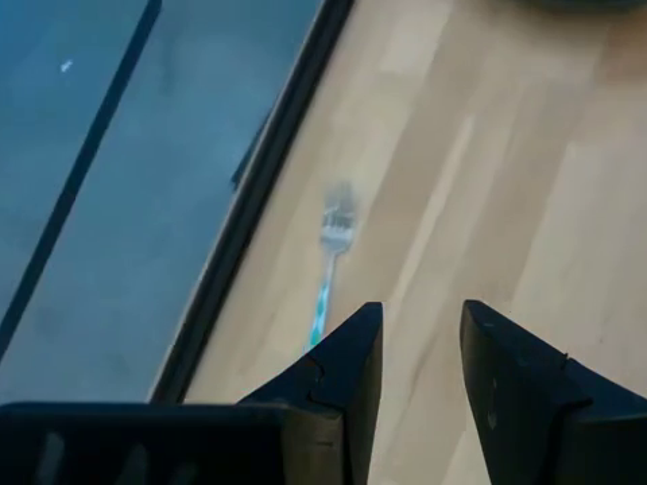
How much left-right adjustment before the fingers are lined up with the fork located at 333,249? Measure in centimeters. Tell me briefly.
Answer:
Roughly 5.7 centimetres to the left.
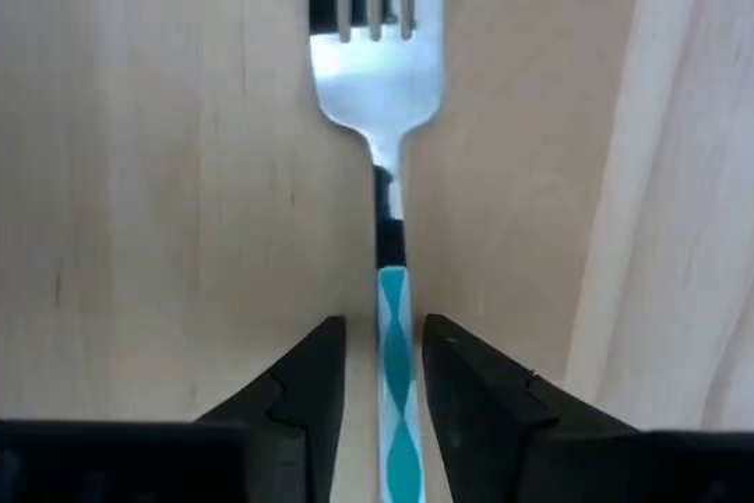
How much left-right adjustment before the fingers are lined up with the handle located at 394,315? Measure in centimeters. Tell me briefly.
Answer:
Roughly 0.1 centimetres to the right.
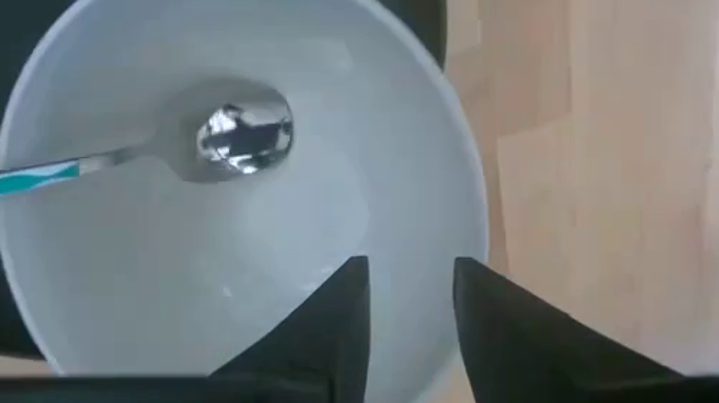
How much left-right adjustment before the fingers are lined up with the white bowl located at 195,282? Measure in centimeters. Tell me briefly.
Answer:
Roughly 8.5 centimetres to the left.
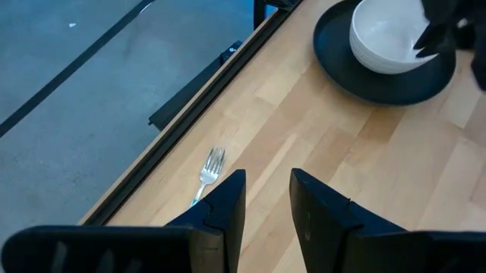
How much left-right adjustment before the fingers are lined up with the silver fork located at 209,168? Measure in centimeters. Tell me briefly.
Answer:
Roughly 6.9 centimetres to the left.
